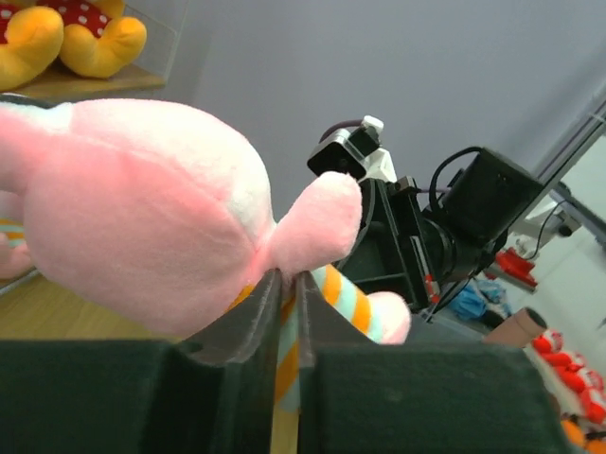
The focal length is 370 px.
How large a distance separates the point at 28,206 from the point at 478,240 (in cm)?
32.0

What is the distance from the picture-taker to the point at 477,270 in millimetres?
367

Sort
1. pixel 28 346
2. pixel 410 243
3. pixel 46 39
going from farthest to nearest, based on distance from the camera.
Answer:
pixel 46 39 > pixel 410 243 > pixel 28 346

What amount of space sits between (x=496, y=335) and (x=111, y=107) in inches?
37.29

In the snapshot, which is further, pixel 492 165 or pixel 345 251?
pixel 492 165

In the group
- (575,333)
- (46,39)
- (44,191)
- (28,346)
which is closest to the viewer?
(28,346)

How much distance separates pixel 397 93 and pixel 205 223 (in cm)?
61.1

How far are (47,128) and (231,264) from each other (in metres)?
0.079

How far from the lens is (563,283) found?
200.4 cm

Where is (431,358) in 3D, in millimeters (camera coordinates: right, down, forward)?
(11, 11, 32)

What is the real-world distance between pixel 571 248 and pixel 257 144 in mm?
2023

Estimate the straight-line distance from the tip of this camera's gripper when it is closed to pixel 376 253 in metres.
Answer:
0.128

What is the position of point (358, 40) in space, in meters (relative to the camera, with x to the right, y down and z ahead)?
(0.089, -0.321, 0.618)

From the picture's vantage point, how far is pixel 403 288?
9.93 inches

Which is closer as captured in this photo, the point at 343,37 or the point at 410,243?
the point at 410,243

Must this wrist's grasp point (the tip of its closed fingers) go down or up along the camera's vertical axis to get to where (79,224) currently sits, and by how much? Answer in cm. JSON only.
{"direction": "up", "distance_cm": 2.1}

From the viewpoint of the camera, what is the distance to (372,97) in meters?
0.662

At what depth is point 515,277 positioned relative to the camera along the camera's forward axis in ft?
4.224

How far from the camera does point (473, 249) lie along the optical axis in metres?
0.334

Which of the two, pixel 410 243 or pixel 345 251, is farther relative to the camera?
pixel 410 243

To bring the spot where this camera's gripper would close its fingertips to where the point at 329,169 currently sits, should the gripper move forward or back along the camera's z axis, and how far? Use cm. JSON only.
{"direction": "forward", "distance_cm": 17.5}

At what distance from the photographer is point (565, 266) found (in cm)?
201.0

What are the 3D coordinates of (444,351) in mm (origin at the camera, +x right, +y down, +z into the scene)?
(12, 11, 33)

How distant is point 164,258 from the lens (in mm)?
133

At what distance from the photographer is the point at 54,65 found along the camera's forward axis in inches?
15.71

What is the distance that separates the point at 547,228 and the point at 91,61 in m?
0.908

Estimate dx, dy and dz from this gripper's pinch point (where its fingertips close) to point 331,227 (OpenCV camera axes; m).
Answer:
(0.016, -0.020, -0.020)
